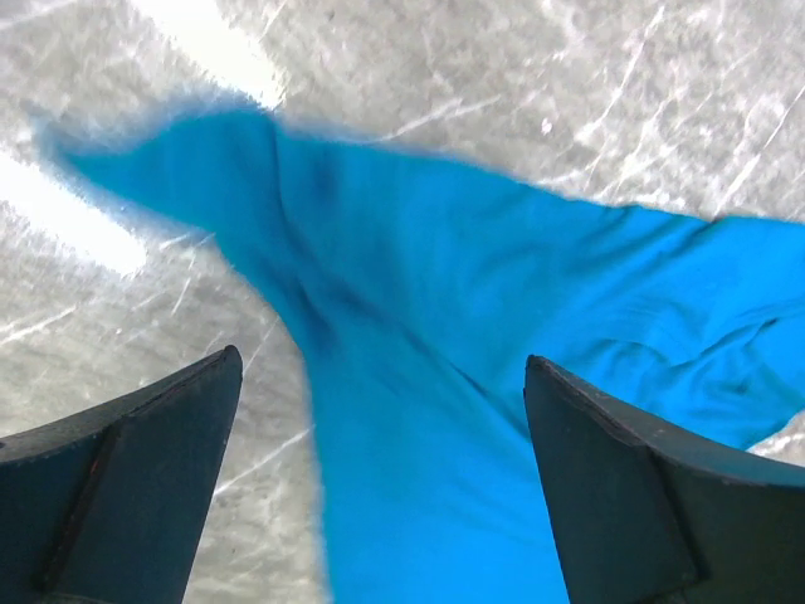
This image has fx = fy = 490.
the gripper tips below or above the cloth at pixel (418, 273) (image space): below
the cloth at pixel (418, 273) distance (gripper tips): 13.3 centimetres
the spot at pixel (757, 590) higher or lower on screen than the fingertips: lower
